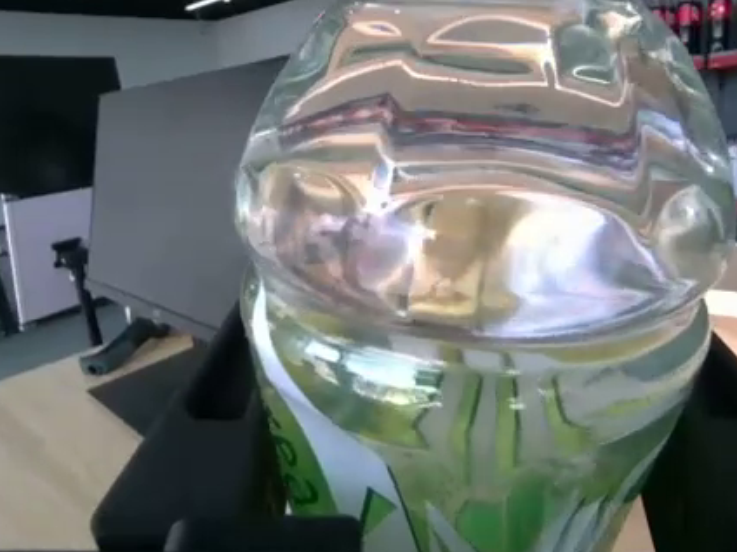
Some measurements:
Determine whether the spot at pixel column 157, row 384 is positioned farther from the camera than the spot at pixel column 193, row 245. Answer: yes
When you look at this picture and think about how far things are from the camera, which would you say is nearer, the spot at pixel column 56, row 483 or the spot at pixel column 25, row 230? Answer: the spot at pixel column 56, row 483
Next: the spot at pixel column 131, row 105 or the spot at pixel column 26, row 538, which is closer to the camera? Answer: the spot at pixel column 26, row 538
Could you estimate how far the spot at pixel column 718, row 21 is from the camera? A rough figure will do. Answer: 1633 mm
